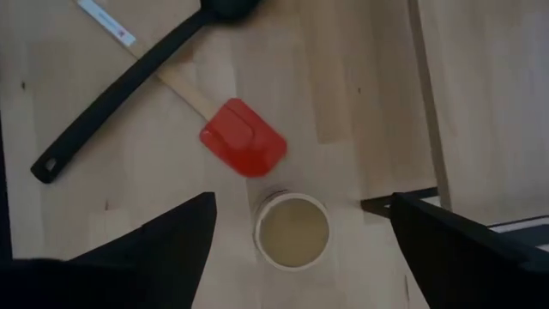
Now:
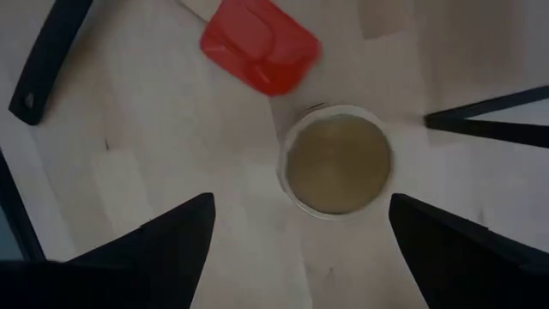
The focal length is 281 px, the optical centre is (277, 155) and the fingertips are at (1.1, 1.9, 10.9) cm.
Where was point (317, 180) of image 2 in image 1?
[281, 242]
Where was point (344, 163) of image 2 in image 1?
[299, 231]
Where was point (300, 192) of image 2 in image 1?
[268, 250]
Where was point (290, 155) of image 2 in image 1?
[263, 222]
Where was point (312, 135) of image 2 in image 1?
[280, 209]
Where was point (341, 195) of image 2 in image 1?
[296, 253]
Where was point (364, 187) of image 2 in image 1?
[311, 249]
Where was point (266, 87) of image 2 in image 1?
[246, 170]
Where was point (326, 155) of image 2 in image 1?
[287, 225]
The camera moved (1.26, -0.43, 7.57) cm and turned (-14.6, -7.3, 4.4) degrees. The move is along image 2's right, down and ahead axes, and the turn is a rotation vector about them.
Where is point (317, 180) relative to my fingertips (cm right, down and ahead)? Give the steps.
Same point in image 1: (281, 242)
Lens distortion: small
Corrected for the turn = (281, 242) rotated by (14.6, 7.3, -4.4) degrees = (320, 166)
Shift in y = 166 - 180 = -14 px
Pixels from centre = 166 - 155 = 11 px
Depth = (focal length * move down - pixels from centre * move ahead) / shift = (281 * (-0.43) - 11 * 7.57) / (-14) = (-120.83 - 83.27) / (-14) = -204.1 / (-14) = 14.6 cm
Right of the camera = (x - centre x) * depth / focal length = (317 - 277) * 14.6 / 281 = 2.1 cm
Down from the camera = (y - centre y) * depth / focal length = (180 - 155) * 14.6 / 281 = 1.3 cm
Offset = (right, down, depth) - fingertips = (2.1, 1.3, 14.6) - (1.1, 1.9, 10.9) = (1.0, -0.6, 3.7) cm
Is that point where the fingertips would close? no
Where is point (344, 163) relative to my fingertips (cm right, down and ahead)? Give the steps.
Same point in image 1: (299, 231)
Lens distortion: small
Corrected for the turn = (299, 231) rotated by (14.6, 7.3, -4.4) degrees = (337, 155)
Shift in y = 155 - 163 = -8 px, too small to triangulate
Depth ≈ 14.3 cm
Right of the camera = (x - centre x) * depth / focal length = (344 - 277) * 14.3 / 281 = 3.4 cm
Down from the camera = (y - centre y) * depth / focal length = (163 - 155) * 14.3 / 281 = 0.4 cm
Offset = (right, down, depth) - fingertips = (3.4, 0.4, 14.3) - (1.1, 1.9, 10.9) = (2.3, -1.5, 3.4) cm
Is that point where the fingertips would close? no
